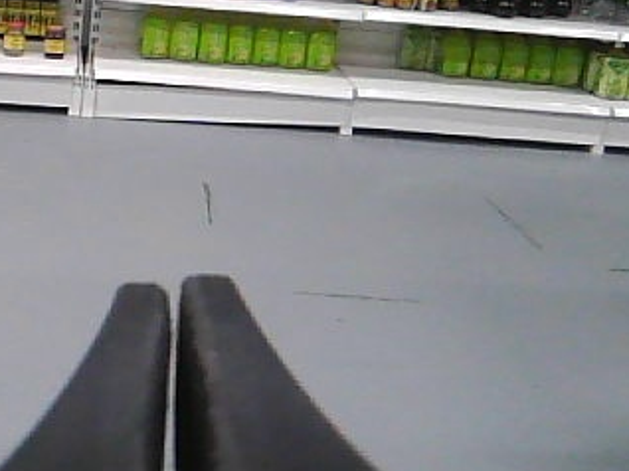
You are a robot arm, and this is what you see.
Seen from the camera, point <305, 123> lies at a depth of 11 feet.
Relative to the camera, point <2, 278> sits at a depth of 7 feet.
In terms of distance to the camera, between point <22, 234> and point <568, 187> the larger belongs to point <568, 187>.
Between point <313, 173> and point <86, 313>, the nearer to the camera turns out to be point <86, 313>.
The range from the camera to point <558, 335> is 7 feet.
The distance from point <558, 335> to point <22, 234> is 4 feet.
